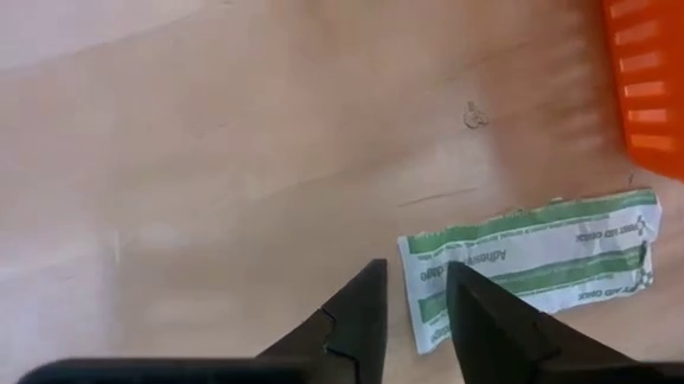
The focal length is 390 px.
In image space, the end effector points at the orange basket located at x=683, y=42 after moving up.
From the hand's current position, the orange basket located at x=683, y=42 is to the right.
